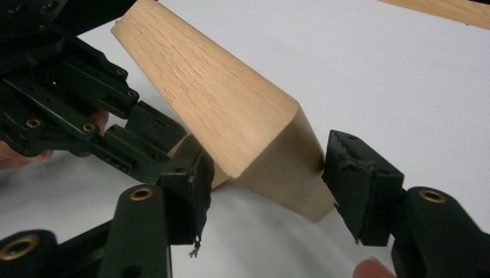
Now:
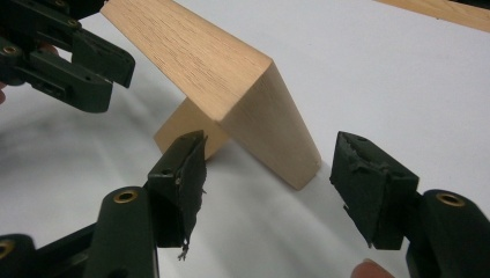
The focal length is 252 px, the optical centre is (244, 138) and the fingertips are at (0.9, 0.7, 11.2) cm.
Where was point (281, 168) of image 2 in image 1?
[299, 207]
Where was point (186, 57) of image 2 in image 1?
[199, 93]
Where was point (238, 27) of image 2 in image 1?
[251, 33]
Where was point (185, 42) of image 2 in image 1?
[198, 74]
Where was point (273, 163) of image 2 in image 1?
[290, 205]
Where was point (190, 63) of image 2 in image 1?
[203, 101]
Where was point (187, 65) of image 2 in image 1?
[200, 103]
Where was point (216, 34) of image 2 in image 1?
[234, 68]
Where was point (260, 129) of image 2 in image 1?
[280, 177]
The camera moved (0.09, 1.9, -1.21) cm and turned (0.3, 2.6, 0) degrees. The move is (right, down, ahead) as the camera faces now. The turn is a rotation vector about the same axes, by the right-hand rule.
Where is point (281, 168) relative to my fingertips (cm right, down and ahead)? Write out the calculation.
Match in image 1: (299, 207)
Lens distortion: small
With the camera's turn undone = (299, 207) rotated by (-0.3, -2.6, 0) degrees = (287, 208)
Disparity in y = 208 - 168 = 40 px
Pixels from centre = 208 - 138 = 70 px
Depth = (focal length * move down - pixels from centre * move ahead) / disparity = (252 * 1.9 - 70 * (-1.21)) / 40 = (478.8 - (-84.7)) / 40 = 563.5 / 40 = 14.1 cm
Right of the camera = (x - centre x) * depth / focal length = (281 - 244) * 14.1 / 252 = 2.1 cm
Down from the camera = (y - centre y) * depth / focal length = (168 - 138) * 14.1 / 252 = 1.7 cm
Offset = (right, down, depth) - fingertips = (2.1, 1.7, 14.1) - (0.9, 0.7, 11.2) = (1.2, 1.0, 2.9) cm
Between the fingers? no
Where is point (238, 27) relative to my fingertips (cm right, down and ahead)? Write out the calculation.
Match in image 1: (251, 33)
Lens distortion: small
With the camera's turn undone = (251, 33) rotated by (-0.3, -2.6, 0) degrees = (240, 35)
Disparity in y = 35 - 27 = 8 px, too small to triangulate
Depth by eye ~ 33.1 cm
Right of the camera = (x - centre x) * depth / focal length = (238 - 244) * 33.1 / 252 = -0.8 cm
Down from the camera = (y - centre y) * depth / focal length = (27 - 138) * 33.1 / 252 = -14.6 cm
Offset = (right, down, depth) - fingertips = (-0.8, -14.6, 33.1) - (0.9, 0.7, 11.2) = (-1.7, -15.3, 21.9) cm
Between the fingers? no
